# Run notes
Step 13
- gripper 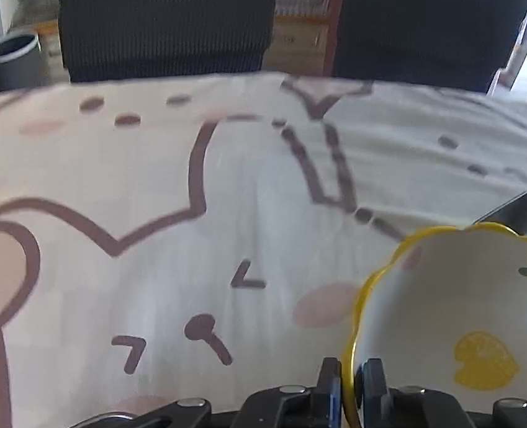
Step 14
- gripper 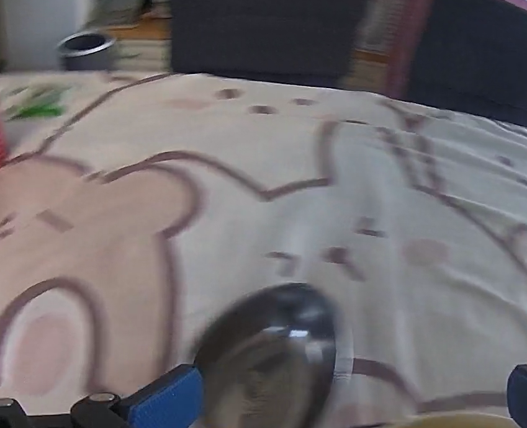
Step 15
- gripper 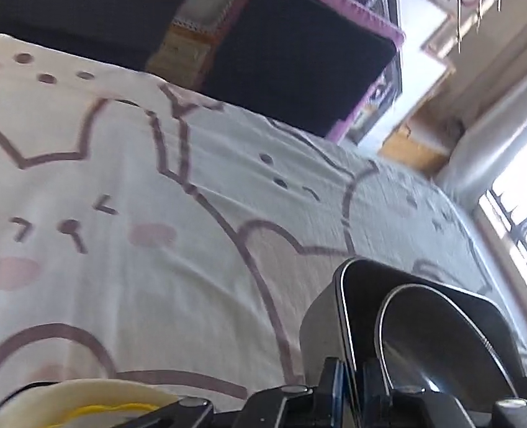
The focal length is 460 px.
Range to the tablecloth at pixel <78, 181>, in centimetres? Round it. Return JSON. {"result_cm": 42}
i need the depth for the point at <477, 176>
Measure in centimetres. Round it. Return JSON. {"result_cm": 275}
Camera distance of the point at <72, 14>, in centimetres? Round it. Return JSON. {"result_cm": 82}
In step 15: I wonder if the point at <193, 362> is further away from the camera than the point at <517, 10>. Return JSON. {"result": false}
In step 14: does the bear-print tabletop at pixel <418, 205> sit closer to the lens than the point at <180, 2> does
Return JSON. {"result": true}
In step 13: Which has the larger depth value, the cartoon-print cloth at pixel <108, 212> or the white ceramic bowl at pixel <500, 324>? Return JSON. {"result": "cartoon-print cloth"}
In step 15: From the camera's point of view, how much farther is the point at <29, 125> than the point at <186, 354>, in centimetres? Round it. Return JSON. {"result_cm": 8}
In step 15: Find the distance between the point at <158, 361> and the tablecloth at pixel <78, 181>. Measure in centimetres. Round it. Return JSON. {"result_cm": 19}
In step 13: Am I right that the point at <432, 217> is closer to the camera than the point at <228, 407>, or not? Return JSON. {"result": false}
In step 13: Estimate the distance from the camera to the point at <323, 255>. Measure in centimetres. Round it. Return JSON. {"result_cm": 32}
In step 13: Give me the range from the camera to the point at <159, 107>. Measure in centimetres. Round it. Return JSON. {"result_cm": 43}
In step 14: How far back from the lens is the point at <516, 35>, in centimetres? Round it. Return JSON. {"result_cm": 88}
